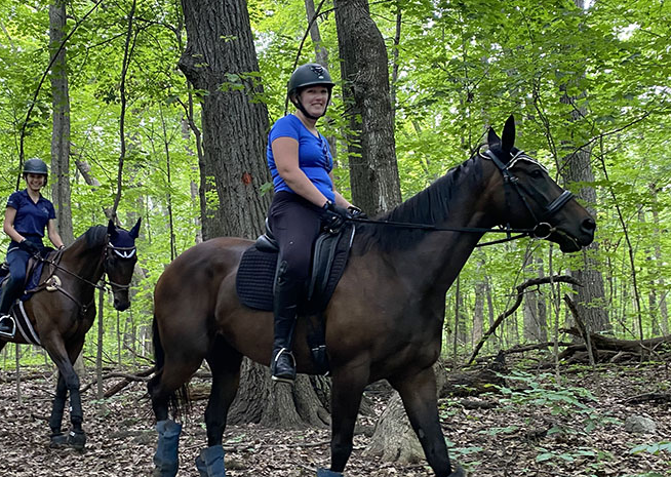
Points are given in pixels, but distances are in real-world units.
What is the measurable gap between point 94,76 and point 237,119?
776 cm

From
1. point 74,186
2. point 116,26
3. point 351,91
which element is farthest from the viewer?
point 74,186

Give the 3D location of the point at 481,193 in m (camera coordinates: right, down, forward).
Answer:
(0.91, -0.28, 4.04)

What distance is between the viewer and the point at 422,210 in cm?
410

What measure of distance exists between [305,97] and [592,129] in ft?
17.6

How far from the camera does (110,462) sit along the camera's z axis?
579 centimetres

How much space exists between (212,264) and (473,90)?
18.4ft

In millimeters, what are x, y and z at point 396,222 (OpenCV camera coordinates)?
(390, -106, 4155)

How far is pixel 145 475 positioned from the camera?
17.3 feet

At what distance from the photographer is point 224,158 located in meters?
6.35

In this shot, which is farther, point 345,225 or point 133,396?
point 133,396

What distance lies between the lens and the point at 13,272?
6970 mm

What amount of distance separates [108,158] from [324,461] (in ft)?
37.2

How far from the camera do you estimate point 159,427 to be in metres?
4.77

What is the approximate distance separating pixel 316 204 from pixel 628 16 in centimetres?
684

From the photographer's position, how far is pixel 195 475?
532 cm

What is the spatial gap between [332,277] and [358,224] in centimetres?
44

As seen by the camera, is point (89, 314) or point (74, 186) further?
point (74, 186)

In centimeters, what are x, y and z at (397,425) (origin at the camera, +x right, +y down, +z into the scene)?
(55, 168, 563)

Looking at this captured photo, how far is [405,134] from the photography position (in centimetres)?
1671

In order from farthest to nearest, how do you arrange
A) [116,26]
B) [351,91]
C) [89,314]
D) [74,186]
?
[74,186]
[116,26]
[351,91]
[89,314]

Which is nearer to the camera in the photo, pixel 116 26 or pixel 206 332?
pixel 206 332

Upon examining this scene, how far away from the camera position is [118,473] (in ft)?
17.6
